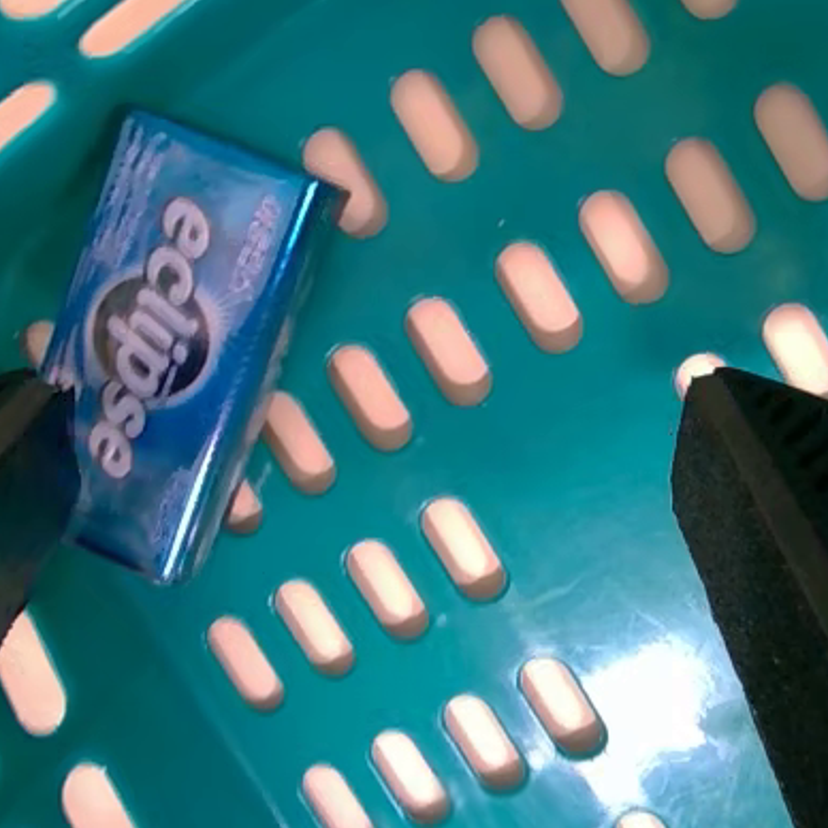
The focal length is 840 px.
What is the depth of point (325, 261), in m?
0.162
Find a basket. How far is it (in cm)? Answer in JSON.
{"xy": [673, 99], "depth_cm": 15.2}
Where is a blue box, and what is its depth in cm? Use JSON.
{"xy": [208, 235], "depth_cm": 14.2}
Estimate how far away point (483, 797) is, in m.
0.172
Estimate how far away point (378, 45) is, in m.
0.157
